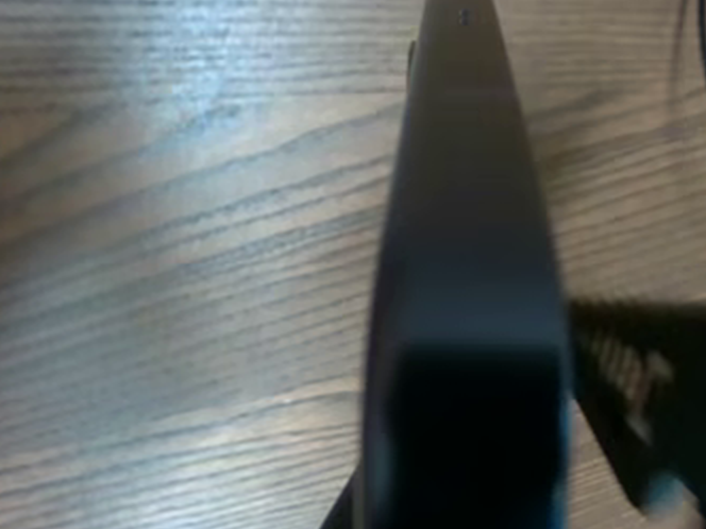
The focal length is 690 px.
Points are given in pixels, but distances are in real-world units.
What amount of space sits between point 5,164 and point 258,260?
0.304ft

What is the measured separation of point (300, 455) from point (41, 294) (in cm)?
12.6

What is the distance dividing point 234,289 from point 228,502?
0.093 m

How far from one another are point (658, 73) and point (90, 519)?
1.063 ft

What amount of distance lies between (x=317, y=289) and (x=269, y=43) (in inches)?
3.92

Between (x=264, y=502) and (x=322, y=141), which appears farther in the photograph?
(x=264, y=502)

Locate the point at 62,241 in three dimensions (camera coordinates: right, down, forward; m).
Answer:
(-0.099, -0.008, 0.247)

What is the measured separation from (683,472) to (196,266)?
18.1cm

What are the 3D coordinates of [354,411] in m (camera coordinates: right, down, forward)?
(0.001, 0.065, 0.312)

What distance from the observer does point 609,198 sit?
13.38 inches

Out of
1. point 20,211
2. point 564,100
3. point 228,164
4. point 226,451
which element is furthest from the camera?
point 564,100

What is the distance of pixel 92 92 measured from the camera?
0.784ft

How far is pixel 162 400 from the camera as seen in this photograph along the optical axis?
27.6cm

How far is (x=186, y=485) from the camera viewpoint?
0.288 m

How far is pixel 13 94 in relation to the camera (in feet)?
0.756

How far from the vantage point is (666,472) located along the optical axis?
200 mm

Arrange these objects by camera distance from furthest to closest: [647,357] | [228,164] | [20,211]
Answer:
[228,164] → [20,211] → [647,357]

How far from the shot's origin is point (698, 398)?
0.625ft

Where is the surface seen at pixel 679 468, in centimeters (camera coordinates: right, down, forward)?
(9.5, 5.9, 19.5)

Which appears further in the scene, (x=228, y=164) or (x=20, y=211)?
(x=228, y=164)

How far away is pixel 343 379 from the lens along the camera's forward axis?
306mm

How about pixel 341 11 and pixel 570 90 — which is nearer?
pixel 341 11

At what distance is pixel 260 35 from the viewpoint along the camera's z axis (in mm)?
255
